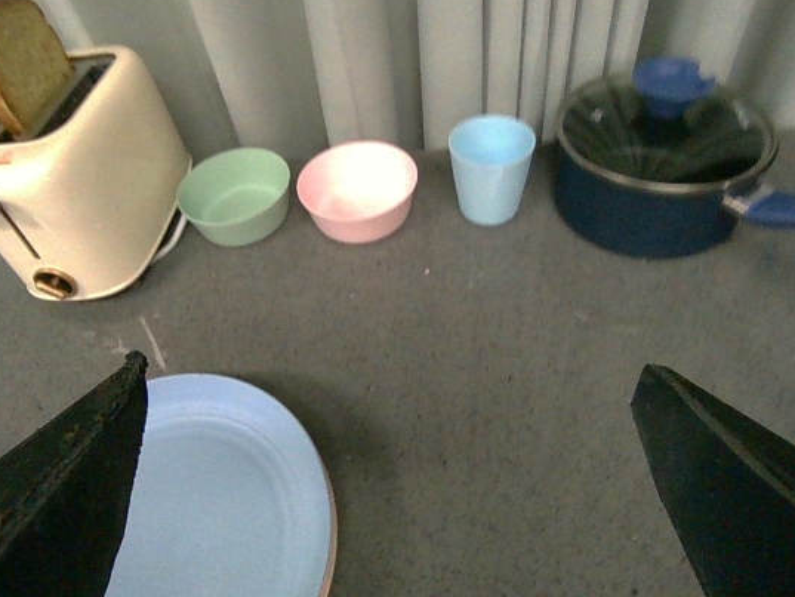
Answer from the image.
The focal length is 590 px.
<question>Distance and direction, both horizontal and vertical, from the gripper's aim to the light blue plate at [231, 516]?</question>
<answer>Left: 7.7 centimetres; down: 27.9 centimetres</answer>
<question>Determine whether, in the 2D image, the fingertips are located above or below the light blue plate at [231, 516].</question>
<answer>Above</answer>
